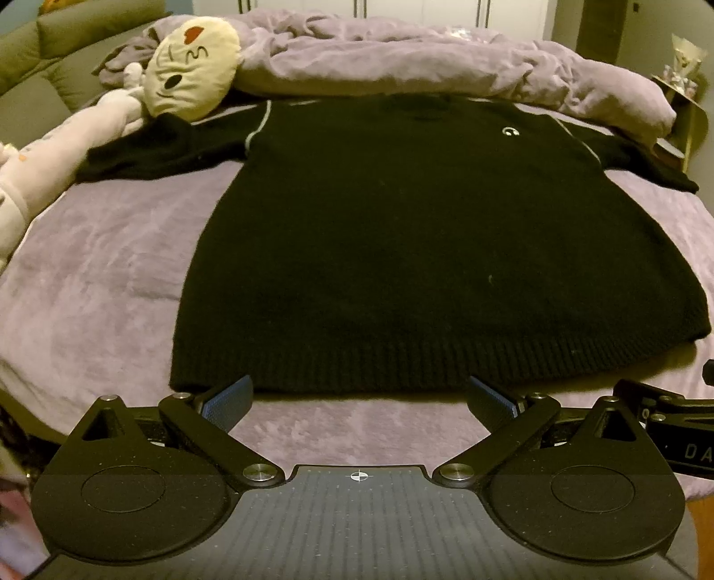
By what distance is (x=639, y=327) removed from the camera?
0.766 ft

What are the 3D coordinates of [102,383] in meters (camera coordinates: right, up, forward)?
(-0.233, -0.081, 0.233)

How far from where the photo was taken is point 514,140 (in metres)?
0.474

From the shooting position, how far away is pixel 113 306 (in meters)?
0.284

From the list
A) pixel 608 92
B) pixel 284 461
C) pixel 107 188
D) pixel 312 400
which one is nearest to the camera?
pixel 284 461

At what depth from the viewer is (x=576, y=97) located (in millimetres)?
595

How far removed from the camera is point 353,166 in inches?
15.47

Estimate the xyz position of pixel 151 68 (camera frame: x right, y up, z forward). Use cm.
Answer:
(-48.5, 53.5, 54.0)

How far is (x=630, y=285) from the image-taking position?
0.873 feet

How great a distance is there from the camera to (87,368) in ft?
0.786

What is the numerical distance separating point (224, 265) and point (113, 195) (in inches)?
12.68

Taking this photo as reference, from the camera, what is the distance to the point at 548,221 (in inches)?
13.02

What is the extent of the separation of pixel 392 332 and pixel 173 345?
0.176m

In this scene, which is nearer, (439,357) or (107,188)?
(439,357)

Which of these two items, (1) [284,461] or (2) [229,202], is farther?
(2) [229,202]

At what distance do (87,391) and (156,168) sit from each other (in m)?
0.364

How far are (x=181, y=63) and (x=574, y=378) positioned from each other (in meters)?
0.874

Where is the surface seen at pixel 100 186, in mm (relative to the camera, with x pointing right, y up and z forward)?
(-449, 190, 435)

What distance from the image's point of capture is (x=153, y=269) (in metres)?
0.308

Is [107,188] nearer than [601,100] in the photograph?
Yes

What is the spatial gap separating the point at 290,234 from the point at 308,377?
5.72 inches

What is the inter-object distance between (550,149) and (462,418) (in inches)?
18.79

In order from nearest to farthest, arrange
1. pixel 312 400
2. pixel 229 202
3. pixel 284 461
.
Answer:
pixel 284 461 < pixel 312 400 < pixel 229 202
